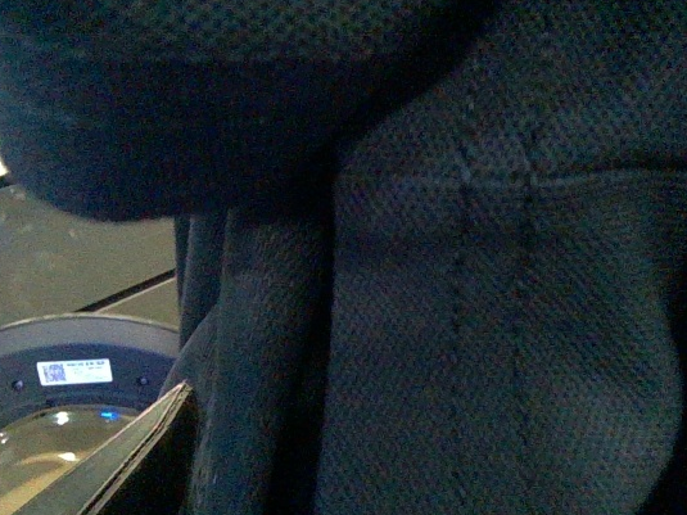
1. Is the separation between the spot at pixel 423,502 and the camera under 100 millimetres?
yes
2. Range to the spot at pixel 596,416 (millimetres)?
59 millimetres
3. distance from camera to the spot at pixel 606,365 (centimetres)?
6.0 centimetres
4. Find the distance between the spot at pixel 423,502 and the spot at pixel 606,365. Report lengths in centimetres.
2.8 centimetres
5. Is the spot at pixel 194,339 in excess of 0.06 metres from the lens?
yes
